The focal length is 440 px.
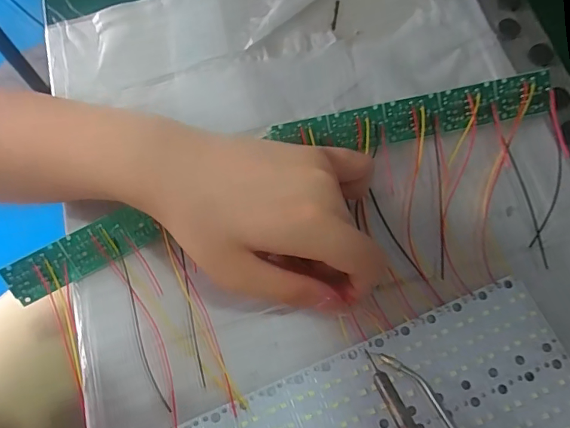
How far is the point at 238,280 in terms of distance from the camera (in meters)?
0.21

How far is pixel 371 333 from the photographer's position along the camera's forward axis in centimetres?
24.2

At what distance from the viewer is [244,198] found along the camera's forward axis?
200mm

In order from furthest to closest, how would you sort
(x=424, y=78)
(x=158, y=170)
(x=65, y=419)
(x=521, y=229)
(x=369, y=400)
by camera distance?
1. (x=65, y=419)
2. (x=424, y=78)
3. (x=521, y=229)
4. (x=369, y=400)
5. (x=158, y=170)

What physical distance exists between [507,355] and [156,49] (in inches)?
11.51

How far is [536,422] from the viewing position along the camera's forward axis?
223 mm

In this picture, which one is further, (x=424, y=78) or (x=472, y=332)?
(x=424, y=78)

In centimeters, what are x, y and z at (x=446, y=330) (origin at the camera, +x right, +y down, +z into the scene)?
(8.8, 6.4, 24.0)

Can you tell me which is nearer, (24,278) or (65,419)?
(24,278)

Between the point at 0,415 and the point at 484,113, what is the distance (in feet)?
1.49

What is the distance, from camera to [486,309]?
0.24 meters

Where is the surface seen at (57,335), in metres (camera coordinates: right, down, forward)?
(-0.208, 0.110, 0.398)

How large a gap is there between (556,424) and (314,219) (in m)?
0.16

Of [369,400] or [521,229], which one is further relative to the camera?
[521,229]

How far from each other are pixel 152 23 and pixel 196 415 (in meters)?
0.26

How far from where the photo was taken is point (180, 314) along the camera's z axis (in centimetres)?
24.9

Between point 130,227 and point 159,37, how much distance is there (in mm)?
141

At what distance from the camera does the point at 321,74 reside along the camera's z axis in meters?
0.30

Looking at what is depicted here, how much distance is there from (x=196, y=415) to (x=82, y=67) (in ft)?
0.81

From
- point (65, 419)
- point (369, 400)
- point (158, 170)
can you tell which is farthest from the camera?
point (65, 419)

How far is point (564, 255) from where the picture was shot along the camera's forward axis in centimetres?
24.9

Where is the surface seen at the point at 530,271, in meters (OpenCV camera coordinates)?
(0.140, 0.033, 0.249)

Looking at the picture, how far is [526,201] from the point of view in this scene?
26.0 centimetres
